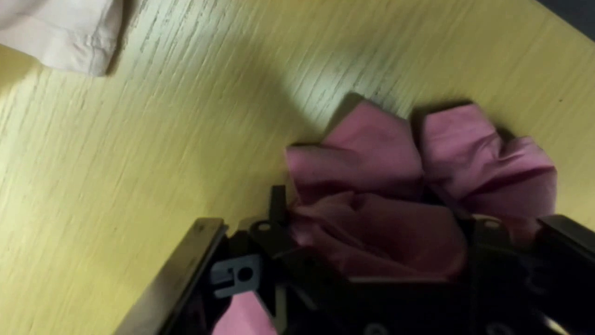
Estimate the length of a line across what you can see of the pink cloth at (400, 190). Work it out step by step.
Actual size ≈ 13.1 cm
Edge pixels: (296, 188), (555, 195)
Apparent size = √((555 - 296)² + (195 - 188)²) = 259 px
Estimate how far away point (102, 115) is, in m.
0.177
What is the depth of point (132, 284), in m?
0.207
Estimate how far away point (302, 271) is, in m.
0.092
